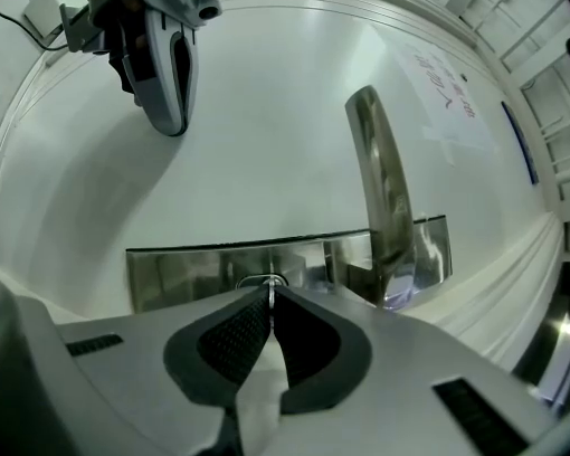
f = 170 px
the lever at <382, 182> z-depth (meters): 0.079
the surface at <418, 250> camera depth (meters): 0.145
depth to the surface at <377, 237> (meters): 0.084
camera-nearest of the surface at <420, 238> and the plate at <192, 273>: plate at <192, 273>
camera range to the surface at <141, 164> (meters): 0.131
